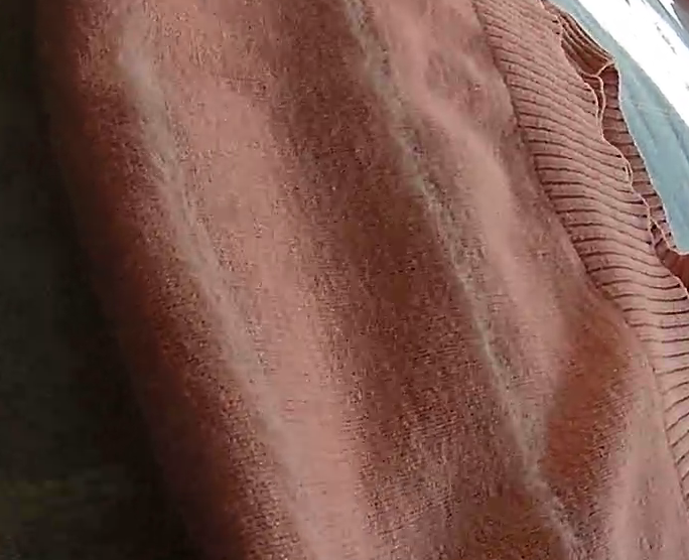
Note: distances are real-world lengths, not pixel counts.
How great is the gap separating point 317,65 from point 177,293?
106 mm

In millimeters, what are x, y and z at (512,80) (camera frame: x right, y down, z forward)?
(68, -86, 302)

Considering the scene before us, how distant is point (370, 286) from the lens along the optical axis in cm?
19.3

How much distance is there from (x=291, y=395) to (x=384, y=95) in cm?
11.7

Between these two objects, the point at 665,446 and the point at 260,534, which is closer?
the point at 260,534

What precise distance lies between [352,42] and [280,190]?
0.080m

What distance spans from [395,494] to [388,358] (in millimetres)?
37

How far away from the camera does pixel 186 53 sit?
0.587 feet

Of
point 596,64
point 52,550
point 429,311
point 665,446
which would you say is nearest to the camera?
point 52,550

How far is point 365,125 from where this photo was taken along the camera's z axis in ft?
0.726

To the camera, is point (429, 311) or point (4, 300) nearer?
point (4, 300)

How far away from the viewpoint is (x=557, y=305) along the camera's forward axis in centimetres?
24.8

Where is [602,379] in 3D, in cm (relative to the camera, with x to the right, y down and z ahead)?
(8.5, 3.0, 23.6)

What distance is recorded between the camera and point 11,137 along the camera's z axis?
18.6cm

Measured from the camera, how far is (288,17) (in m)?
0.214

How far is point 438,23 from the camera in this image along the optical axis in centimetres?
28.1

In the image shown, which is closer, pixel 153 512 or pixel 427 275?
pixel 153 512

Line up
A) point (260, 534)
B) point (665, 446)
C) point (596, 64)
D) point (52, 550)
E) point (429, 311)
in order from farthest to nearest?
point (596, 64), point (665, 446), point (429, 311), point (52, 550), point (260, 534)

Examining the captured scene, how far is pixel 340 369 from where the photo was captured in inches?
6.66

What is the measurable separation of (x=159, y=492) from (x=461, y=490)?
74mm

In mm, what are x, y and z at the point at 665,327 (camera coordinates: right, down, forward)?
(132, 15, 291)

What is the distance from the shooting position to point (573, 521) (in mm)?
193

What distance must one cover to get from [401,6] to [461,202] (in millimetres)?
87
